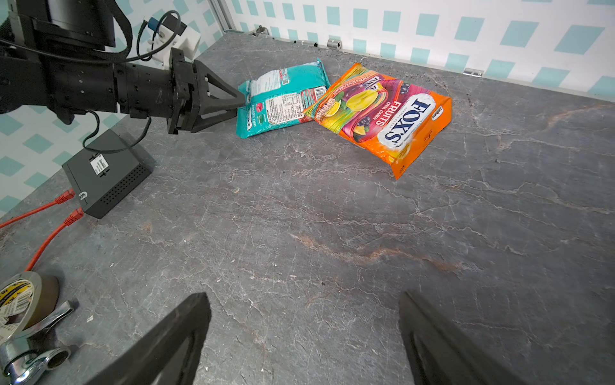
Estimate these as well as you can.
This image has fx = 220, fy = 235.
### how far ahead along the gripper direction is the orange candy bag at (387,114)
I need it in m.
0.248 m

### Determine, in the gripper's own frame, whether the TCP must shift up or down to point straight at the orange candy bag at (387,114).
Up

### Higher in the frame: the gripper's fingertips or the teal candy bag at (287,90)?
The teal candy bag at (287,90)

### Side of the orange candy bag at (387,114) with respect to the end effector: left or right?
Right

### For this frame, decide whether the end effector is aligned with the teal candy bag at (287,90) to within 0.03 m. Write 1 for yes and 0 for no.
0

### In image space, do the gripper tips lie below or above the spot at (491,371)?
Above

